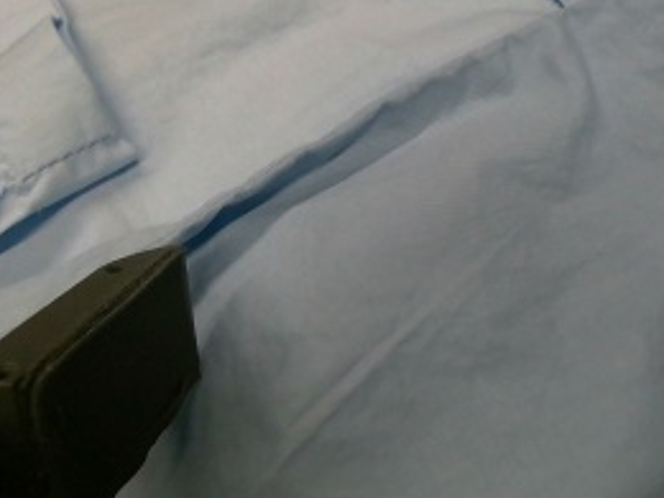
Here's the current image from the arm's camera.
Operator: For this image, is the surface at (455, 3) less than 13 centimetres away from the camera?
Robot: Nope
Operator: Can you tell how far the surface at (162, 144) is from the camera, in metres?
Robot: 0.215 metres
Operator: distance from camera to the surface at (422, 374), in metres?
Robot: 0.149 metres
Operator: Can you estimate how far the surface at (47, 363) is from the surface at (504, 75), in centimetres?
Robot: 17.1 centimetres
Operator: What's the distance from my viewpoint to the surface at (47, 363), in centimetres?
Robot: 7.3 centimetres
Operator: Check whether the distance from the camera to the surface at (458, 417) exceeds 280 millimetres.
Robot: Nope
